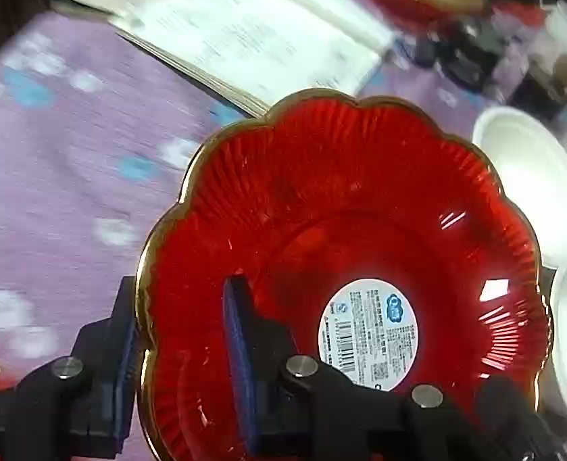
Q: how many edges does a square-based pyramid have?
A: 8 edges
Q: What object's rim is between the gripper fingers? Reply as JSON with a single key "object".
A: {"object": "red scalloped dish with a gold rim"}
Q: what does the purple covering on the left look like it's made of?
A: It looks like fabric, printed with white and blue flowers.
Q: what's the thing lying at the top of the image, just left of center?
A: It's an open notebook with writing on its pages.
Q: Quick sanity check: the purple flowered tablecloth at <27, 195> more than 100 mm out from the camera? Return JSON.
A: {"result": true}
